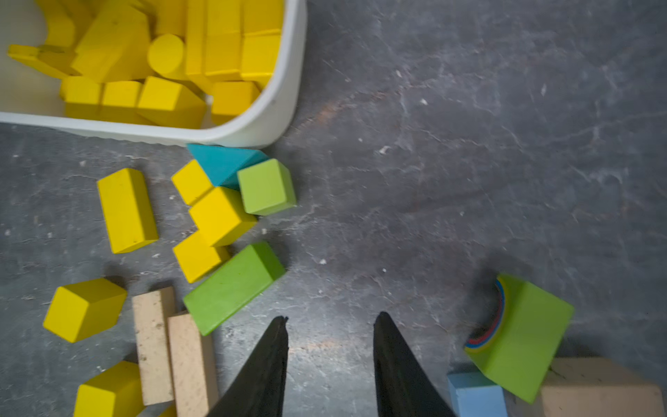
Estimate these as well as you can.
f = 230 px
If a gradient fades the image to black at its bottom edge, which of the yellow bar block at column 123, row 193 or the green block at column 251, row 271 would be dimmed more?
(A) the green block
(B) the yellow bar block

(A)

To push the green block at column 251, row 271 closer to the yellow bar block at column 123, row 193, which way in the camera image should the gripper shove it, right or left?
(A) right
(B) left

(B)

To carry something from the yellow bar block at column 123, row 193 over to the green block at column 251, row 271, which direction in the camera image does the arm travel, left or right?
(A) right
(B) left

(A)

